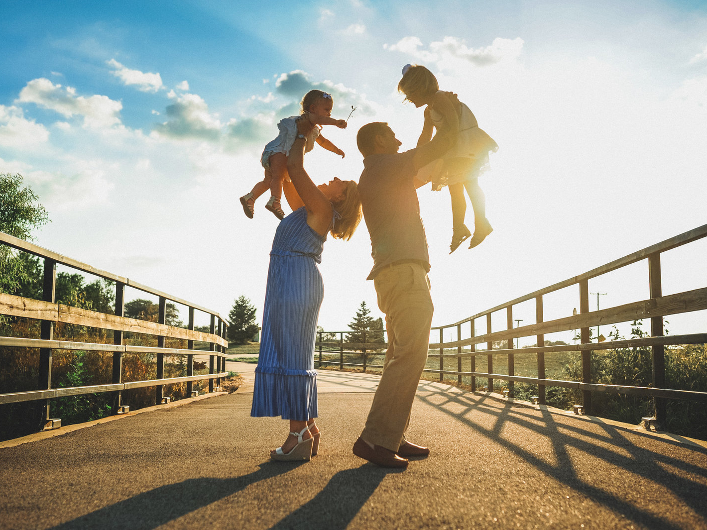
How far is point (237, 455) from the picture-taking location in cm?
237

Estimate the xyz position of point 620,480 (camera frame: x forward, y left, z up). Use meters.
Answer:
(1.92, -1.01, -0.82)

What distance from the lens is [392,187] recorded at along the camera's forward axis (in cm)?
239

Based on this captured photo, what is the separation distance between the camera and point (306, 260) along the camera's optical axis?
2.49 m

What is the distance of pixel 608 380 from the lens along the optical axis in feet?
18.8

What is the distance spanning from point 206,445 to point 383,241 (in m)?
1.46

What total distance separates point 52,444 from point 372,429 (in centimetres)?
176

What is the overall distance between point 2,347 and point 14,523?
741 centimetres

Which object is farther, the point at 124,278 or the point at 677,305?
the point at 124,278

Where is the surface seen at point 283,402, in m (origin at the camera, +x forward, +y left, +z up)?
(2.33, 0.33, -0.65)

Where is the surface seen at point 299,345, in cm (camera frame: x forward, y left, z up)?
(242, 27, -40)

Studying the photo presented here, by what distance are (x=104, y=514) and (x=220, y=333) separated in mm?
6999

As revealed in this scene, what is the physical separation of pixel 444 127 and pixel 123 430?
9.03 ft

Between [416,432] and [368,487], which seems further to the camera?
[416,432]

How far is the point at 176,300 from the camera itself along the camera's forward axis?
5192mm

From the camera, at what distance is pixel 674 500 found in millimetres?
1668

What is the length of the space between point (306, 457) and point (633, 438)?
1.93 m

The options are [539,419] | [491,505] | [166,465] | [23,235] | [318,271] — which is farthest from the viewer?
[23,235]

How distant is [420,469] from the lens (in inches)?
83.5

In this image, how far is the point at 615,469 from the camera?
2.11 meters

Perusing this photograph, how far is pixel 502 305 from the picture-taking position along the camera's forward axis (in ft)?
20.4

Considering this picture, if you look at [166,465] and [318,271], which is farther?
[318,271]

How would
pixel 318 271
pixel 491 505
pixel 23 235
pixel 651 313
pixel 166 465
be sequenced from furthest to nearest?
pixel 23 235 > pixel 651 313 > pixel 318 271 > pixel 166 465 > pixel 491 505
